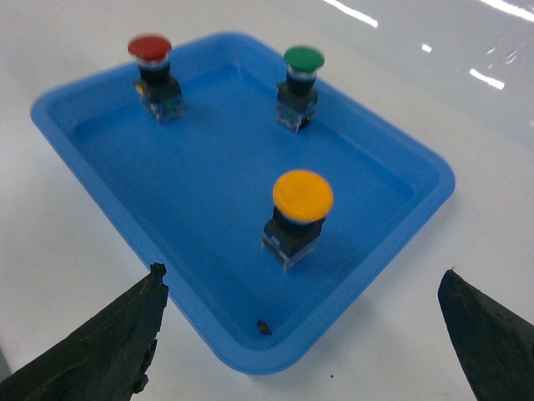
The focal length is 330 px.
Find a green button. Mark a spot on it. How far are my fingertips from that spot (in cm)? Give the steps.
Where the fingertips would meet: pixel (301, 282), depth ≈ 10.1 cm
Green button: pixel (304, 58), depth ≈ 30.3 cm
Ahead = object depth - fingertip depth = 30.3 - 10.1 = 20.2 cm
Right of the fingertips ≈ 2.1 cm
Down from the fingertips ≈ -15.9 cm
Distance = sqrt(ahead^2 + right^2 + down^2) = sqrt(20.2^2 + 2.1^2 + (-15.9)^2) = 25.8 cm
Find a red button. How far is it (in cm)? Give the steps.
Position in the image: (148, 48)
Opposite edges: (128, 48), (171, 48)
Apparent size = 171 - 128 = 43 px
Physical size ≈ 3.7 cm
Distance = focal length * physical size / apparent size = 330 * 3.7 / 43 = 28.4 cm
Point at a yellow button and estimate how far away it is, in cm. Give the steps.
Position in the image: (303, 195)
Opposite edges: (273, 196), (333, 196)
Apparent size = 333 - 273 = 60 px
Physical size ≈ 3.7 cm
Distance = focal length * physical size / apparent size = 330 * 3.7 / 60 = 20.4 cm
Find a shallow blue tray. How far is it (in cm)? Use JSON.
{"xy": [182, 185], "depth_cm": 29.4}
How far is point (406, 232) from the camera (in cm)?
25.1
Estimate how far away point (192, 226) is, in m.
0.269
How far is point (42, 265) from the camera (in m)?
0.243
